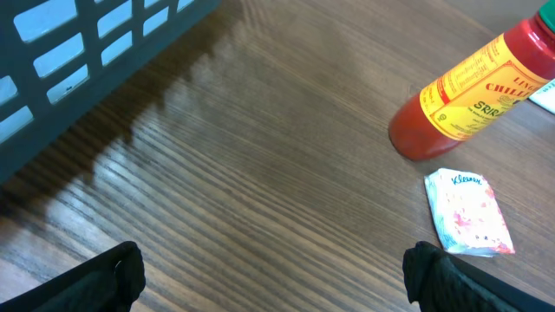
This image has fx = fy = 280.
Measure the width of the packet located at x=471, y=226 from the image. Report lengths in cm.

5.8 cm wide.

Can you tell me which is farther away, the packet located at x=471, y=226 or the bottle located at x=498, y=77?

The packet is farther.

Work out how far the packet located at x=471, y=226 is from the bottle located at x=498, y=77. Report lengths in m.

Around 0.121 m.

